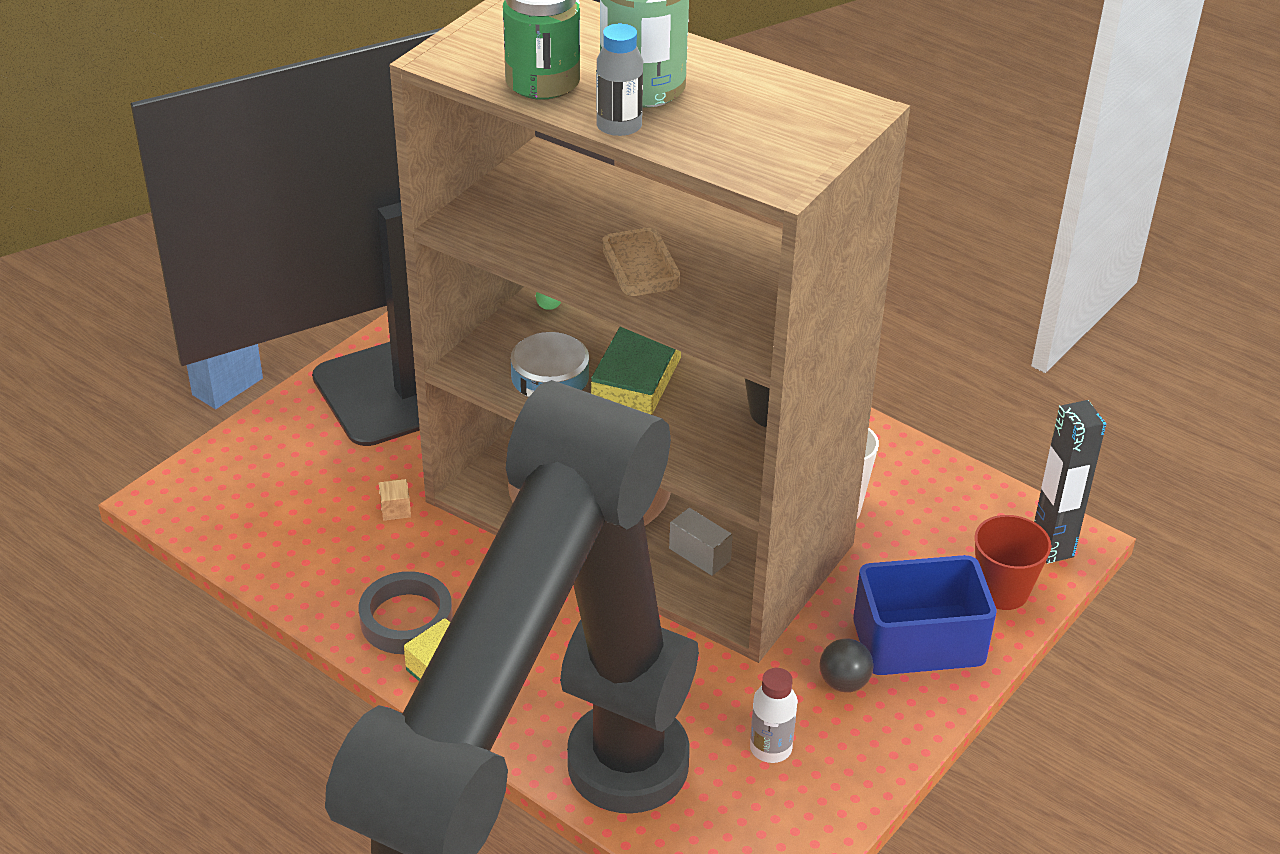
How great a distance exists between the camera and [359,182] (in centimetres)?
210.9

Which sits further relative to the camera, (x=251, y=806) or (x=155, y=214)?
(x=251, y=806)

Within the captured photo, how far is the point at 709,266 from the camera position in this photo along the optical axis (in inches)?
73.91

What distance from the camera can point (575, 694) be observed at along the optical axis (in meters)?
1.785

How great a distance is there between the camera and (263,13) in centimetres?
397.1

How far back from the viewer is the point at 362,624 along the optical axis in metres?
2.008

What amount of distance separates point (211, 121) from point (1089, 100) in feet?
6.147

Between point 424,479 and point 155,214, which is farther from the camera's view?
point 424,479

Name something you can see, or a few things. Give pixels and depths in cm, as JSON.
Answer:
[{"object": "block", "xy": [394, 499], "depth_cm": 213.6}, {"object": "bottle", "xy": [773, 717], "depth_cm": 185.2}]

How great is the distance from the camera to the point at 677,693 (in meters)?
1.784

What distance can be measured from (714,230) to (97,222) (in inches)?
97.77

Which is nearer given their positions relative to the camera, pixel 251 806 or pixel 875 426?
pixel 875 426

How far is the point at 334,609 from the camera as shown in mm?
2049

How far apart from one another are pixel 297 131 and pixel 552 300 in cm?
33.7

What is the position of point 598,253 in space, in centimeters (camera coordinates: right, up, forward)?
(-4.2, 17.6, 189.1)

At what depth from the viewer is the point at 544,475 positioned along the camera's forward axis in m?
1.471

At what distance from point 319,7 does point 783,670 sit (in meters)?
2.605

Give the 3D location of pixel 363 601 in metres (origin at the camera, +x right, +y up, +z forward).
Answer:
(-0.301, -0.190, 2.026)
